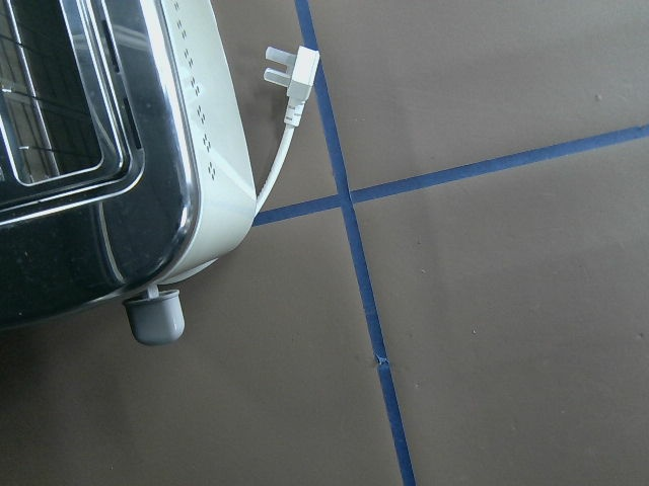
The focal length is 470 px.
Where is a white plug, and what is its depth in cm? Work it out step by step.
Location: (298, 78)
Opposite edges: (286, 124), (292, 53)
Span in pixels = √((292 − 286)² + (124 − 53)²) = 71 px
True span ≈ 4.9 cm
Distance from the camera = focal length × true span / span in pixels = 470 × 4.9 / 71 = 32.4 cm
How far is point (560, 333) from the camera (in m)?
0.373
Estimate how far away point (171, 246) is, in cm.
19.3
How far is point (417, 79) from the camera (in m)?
0.359
